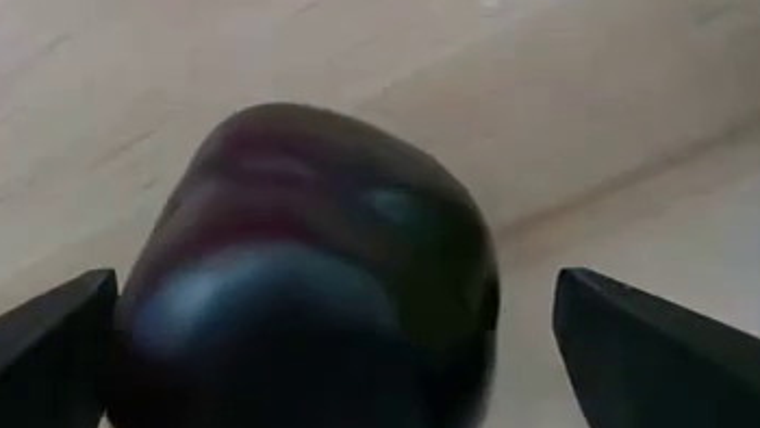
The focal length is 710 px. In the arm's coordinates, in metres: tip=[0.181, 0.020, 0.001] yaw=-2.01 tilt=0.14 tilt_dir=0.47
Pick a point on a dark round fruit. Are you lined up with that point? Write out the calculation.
Dark round fruit: at (305, 344)
Going straight down, the gripper lands at: (342, 294)
Error right in the picture ≈ -0.002 m
Error up in the picture ≈ 0.008 m, ignoring height (the point only appears below the landing spot because of the viewpoint)
Picture right, in the arm's axes = (cos(yaw), sin(yaw)) = (cos(-2.01), sin(-2.01)) = (-0.425, -0.905)
Picture up, in the arm's axes = (-sin(yaw), cos(yaw)) = (0.905, -0.425)
Move = error right × picture right + error up × picture up = -0.002 × (-0.425, -0.905) + 0.008 × (0.905, -0.425) = (0.008, -0.002) m
Goal = tip + move = (0.181, 0.020) + (0.008, -0.002) = (0.189, 0.018) m
Distance to move = √(0.008² + (-0.002)²) = 0.008 m
Lined up (within 0.02 m)? 0.008 < 0.02, so yes
